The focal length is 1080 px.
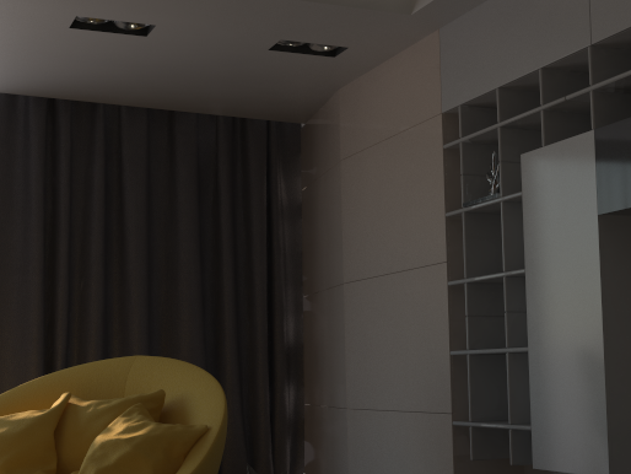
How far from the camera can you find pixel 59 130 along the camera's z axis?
640 cm

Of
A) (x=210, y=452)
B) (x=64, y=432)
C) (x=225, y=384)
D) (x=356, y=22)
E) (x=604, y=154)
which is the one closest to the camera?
(x=604, y=154)

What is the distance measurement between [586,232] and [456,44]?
1.33m

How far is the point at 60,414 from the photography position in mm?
4718

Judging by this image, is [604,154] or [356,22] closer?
[604,154]

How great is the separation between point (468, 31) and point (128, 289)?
8.96 feet

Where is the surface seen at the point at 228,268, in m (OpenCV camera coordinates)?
(-0.54, 0.20, 6.78)

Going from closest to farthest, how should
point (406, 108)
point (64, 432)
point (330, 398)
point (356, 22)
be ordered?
1. point (64, 432)
2. point (356, 22)
3. point (406, 108)
4. point (330, 398)

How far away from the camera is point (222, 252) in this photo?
6.78 m

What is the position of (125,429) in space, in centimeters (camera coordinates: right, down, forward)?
(-77, 78, 441)

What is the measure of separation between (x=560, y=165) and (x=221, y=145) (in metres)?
3.09

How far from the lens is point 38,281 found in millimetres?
6199

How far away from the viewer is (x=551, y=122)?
4.31 meters

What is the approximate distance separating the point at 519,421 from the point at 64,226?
10.1 feet

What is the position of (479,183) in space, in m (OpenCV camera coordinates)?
(0.75, -0.24, 4.89)

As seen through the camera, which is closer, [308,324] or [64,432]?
[64,432]

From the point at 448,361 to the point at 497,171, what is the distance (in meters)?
0.91

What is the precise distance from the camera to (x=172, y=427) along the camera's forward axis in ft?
14.3

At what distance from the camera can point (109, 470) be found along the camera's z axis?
13.9 feet

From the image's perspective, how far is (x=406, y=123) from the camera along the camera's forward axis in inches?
212

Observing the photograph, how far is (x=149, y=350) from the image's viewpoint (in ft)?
21.4

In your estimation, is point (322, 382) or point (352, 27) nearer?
point (352, 27)

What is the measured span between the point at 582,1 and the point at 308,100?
2.55 metres
